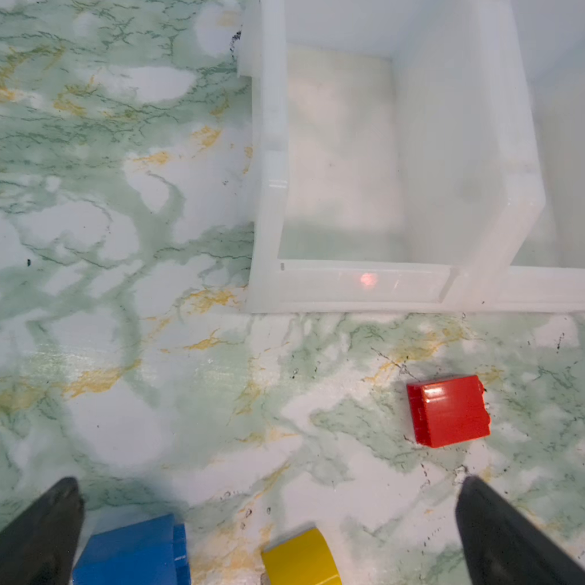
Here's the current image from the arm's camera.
> Put a dot at the midpoint of the blue lego at (131, 576) and the red lego at (451, 419): is the red lego at (451, 419) to the dot's right or left?
(A) left
(B) right
B
> If the red lego at (451, 419) were dragged vertically to the bottom of the photo, would the bottom-right quarter contain it?
(A) yes
(B) no
A
> If the gripper swept sideways toward the blue lego at (131, 576), which of its sides, right or left, would the gripper reach first, as seen from the camera?
(A) right
(B) left
A
